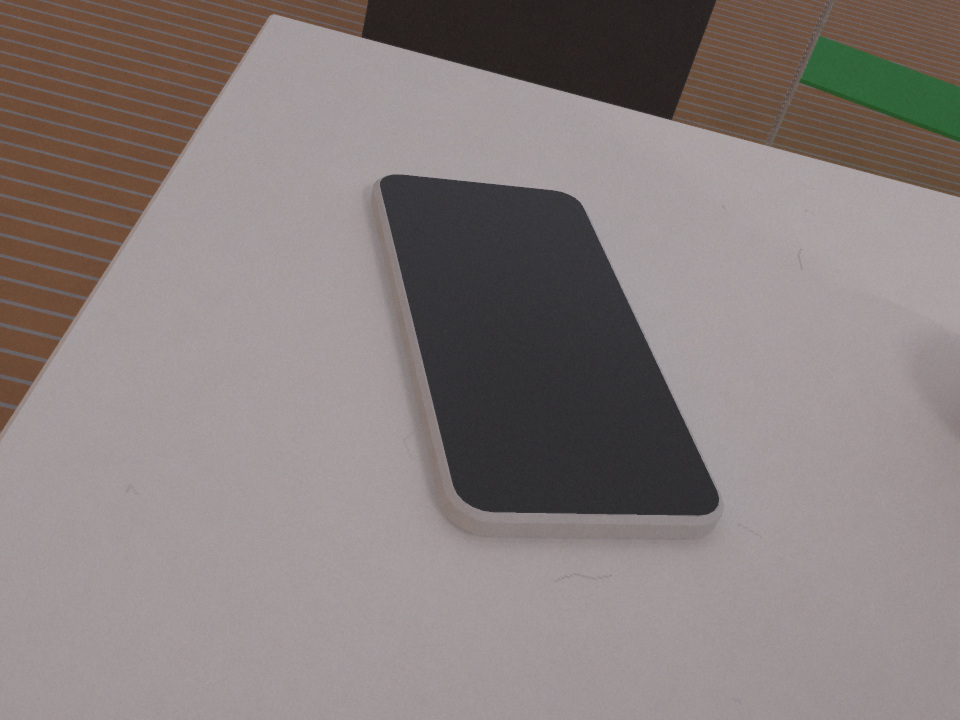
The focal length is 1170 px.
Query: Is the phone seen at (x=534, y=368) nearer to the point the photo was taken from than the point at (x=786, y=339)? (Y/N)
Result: Y
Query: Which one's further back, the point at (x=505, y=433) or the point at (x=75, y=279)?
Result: The point at (x=75, y=279)
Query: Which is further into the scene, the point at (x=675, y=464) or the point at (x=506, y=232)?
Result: The point at (x=506, y=232)
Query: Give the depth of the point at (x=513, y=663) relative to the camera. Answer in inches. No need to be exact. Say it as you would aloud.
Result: Ten inches
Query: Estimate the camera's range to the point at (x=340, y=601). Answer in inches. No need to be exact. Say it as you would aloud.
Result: Eleven inches
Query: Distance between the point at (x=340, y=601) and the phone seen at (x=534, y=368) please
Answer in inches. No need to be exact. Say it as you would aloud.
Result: Four inches
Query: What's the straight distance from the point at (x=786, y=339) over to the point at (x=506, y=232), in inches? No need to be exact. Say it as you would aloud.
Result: Four inches
